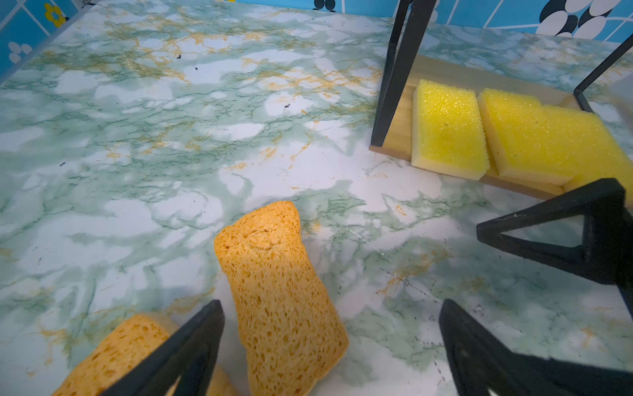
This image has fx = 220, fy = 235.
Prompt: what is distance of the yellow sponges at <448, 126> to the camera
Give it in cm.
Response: 23.5 cm

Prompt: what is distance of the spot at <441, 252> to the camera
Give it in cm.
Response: 20.0 cm

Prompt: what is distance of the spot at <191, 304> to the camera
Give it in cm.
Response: 16.1 cm

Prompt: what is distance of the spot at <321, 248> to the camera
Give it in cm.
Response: 19.2 cm

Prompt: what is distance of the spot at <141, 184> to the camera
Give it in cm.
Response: 20.5 cm

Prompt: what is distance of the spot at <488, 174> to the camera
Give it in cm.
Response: 23.7 cm

